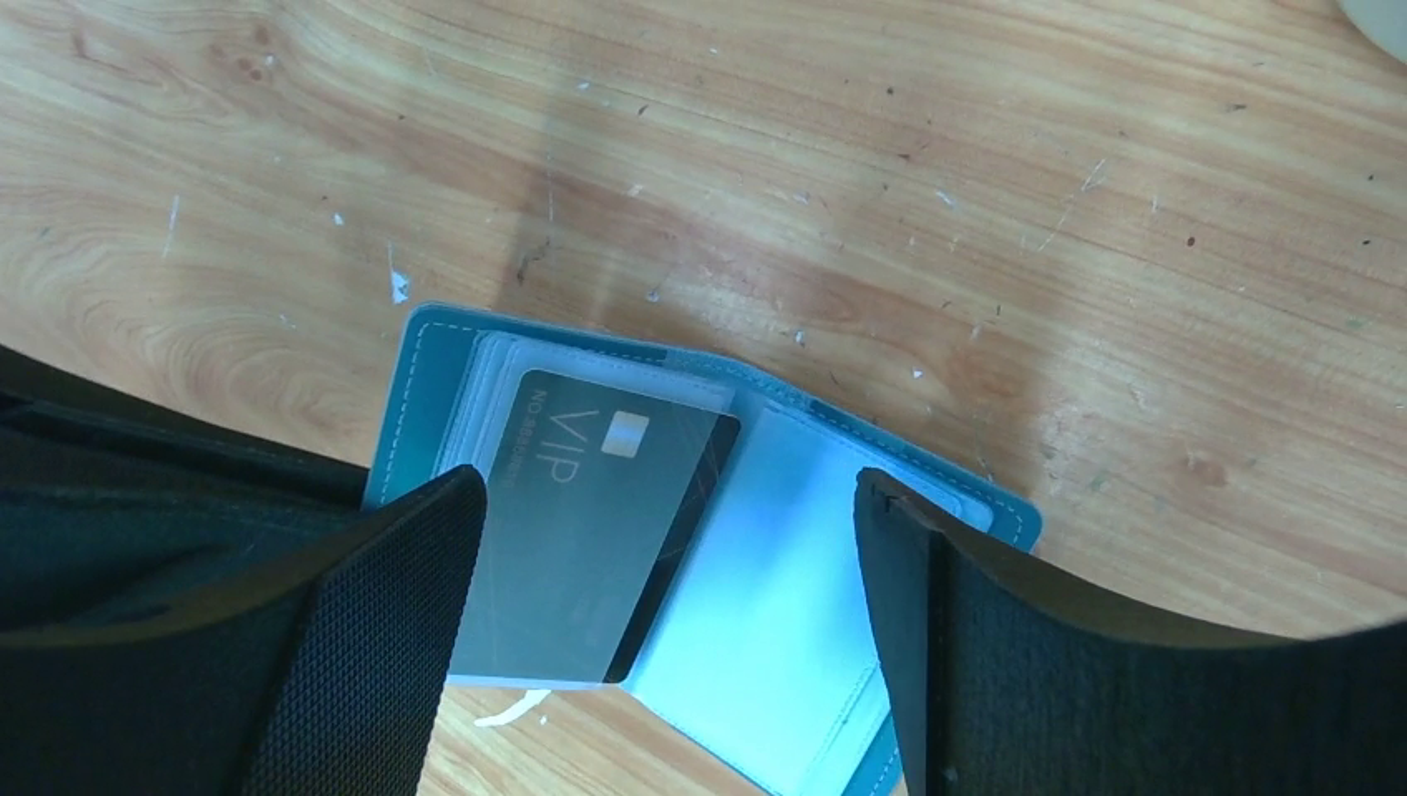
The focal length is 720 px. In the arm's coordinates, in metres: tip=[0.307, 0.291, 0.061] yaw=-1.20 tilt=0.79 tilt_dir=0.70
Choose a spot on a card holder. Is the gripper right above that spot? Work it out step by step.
Card holder: pixel (666, 576)
Going straight down, the gripper lands at: (708, 460)
Gap right in the picture ≈ -0.013 m
Gap up in the picture ≈ -0.034 m
Picture right, in the arm's axes = (cos(yaw), sin(yaw)) = (cos(-1.20), sin(-1.20)) = (0.362, -0.932)
Picture up, in the arm's axes = (-sin(yaw), cos(yaw)) = (0.932, 0.362)
Move = gap right × picture right + gap up × picture up = -0.013 × (0.362, -0.932) + (-0.034) × (0.932, 0.362) = (-0.036, 0.000) m
New position = tip + move = (0.307, 0.291) + (-0.036, 0.000) = (0.271, 0.291) m
Distance to move = √((-0.036)² + 0.000²) = 0.036 m
Lined up (within 0.02 m)? 0.036 ≥ 0.02, so no
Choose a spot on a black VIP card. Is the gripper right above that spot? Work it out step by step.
Black VIP card: pixel (613, 455)
Going straight down, the gripper lands at: (708, 460)
Gap right in the picture ≈ -0.018 m
Gap up in the picture ≈ 0.003 m
Picture right, in the arm's axes = (cos(yaw), sin(yaw)) = (cos(-1.20), sin(-1.20)) = (0.362, -0.932)
Picture up, in the arm's axes = (-sin(yaw), cos(yaw)) = (0.932, 0.362)
Move = gap right × picture right + gap up × picture up = -0.018 × (0.362, -0.932) + 0.003 × (0.932, 0.362) = (-0.004, 0.018) m
New position = tip + move = (0.307, 0.291) + (-0.004, 0.018) = (0.303, 0.309) m
Distance to move = √((-0.004)² + 0.018²) = 0.018 m
Lined up (within 0.02 m)? 0.018 < 0.02, so yes
